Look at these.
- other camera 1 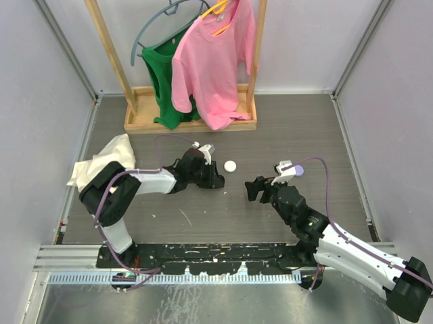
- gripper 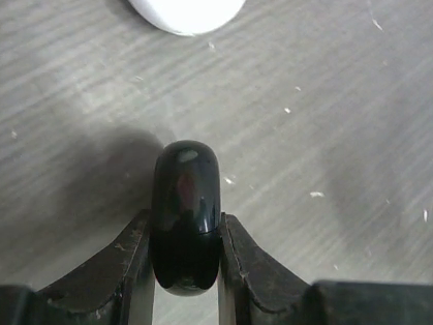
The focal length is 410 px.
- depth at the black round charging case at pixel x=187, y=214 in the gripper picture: 11.2 centimeters
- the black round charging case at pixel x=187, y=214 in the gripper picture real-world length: 4.5 centimeters
